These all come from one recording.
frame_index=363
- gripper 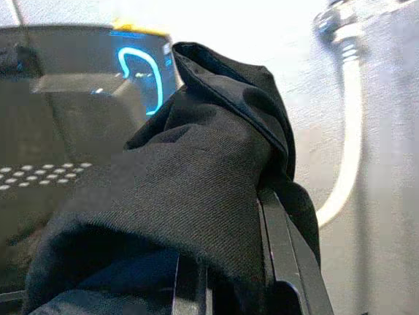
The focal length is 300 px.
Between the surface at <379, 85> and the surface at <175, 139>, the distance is 46.3 centimeters.
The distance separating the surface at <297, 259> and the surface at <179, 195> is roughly 3.2 centimeters.
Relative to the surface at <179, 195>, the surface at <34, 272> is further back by 2.9 centimeters.
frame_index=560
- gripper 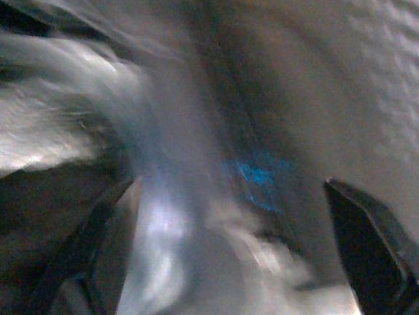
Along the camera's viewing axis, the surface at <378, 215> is 8.3 centimeters out.
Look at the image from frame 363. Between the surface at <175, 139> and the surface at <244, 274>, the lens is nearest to the surface at <244, 274>.
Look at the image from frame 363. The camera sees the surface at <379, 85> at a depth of 45.7 centimeters.
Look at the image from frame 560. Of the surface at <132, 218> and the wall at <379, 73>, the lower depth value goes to the surface at <132, 218>.
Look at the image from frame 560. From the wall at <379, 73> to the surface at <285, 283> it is 18.1 centimeters.
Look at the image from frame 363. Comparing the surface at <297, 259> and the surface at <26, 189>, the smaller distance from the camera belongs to the surface at <297, 259>.
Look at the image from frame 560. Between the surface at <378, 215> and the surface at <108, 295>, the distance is 7.6 centimeters.
